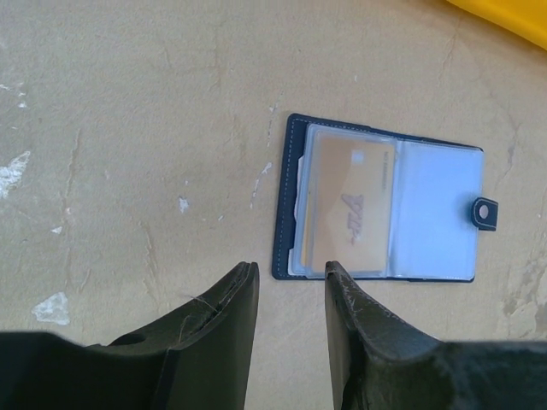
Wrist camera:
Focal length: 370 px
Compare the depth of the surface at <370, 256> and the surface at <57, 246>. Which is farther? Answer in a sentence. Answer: Checking the surface at <370, 256> against the surface at <57, 246>, the farther from the camera turns out to be the surface at <370, 256>.
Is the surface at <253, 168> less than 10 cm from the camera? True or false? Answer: False
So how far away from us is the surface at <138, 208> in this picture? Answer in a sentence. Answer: From the look of it, the surface at <138, 208> is 21.1 cm from the camera.
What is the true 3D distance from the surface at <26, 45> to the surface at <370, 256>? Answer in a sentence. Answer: The distance of the surface at <26, 45> from the surface at <370, 256> is about 22.4 cm.
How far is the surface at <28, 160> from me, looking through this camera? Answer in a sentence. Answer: Measured from the camera, the surface at <28, 160> is 19.7 cm away.
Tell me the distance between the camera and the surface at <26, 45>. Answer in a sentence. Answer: From the lens, the surface at <26, 45> is about 19.4 cm away.
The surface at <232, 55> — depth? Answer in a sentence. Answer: From where the picture was taken, the surface at <232, 55> is about 22.1 cm away.
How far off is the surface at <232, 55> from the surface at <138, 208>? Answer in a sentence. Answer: The distance from the surface at <138, 208> to the surface at <232, 55> is 10.4 cm.
